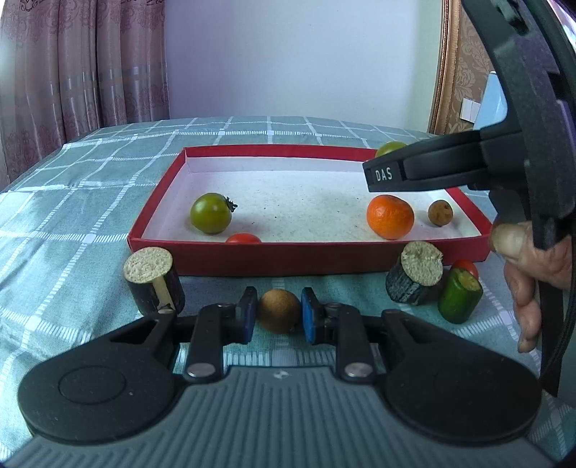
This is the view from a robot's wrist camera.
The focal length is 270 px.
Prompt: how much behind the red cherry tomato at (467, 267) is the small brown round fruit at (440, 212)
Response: 7.3 centimetres

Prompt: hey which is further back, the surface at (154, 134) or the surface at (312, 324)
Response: The surface at (154, 134)

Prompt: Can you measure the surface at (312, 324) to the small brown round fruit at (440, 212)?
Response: 21.6 centimetres

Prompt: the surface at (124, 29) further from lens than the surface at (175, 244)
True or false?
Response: True

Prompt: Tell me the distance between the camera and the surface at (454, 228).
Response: 25.0 centimetres

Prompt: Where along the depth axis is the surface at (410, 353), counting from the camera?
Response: 6.1 centimetres

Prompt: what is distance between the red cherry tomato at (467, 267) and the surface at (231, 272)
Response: 17.9 centimetres

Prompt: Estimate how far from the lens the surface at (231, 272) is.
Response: 18.2 centimetres

